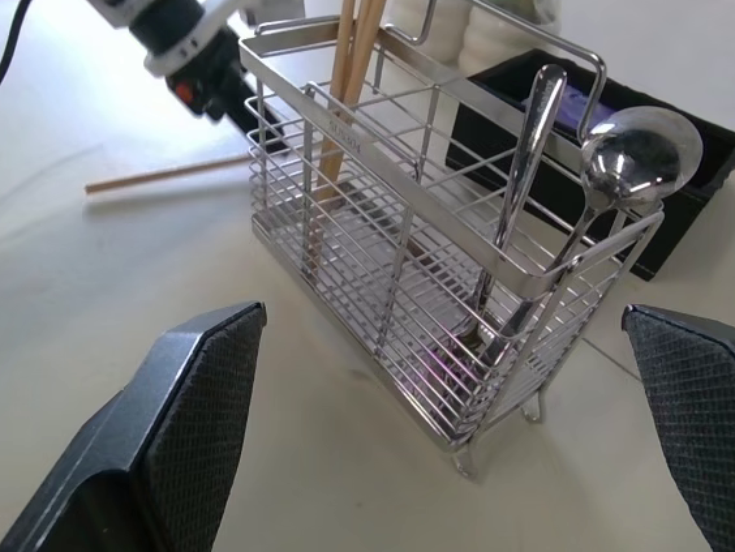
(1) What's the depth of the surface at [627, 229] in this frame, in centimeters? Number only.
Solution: 19.9
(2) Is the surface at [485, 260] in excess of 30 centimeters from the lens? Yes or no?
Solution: no
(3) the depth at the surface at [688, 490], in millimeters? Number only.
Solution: 79
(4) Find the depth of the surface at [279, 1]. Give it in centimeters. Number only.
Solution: 34.2
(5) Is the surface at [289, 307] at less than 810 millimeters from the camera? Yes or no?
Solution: yes
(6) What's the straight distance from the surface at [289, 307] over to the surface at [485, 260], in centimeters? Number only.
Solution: 18.2
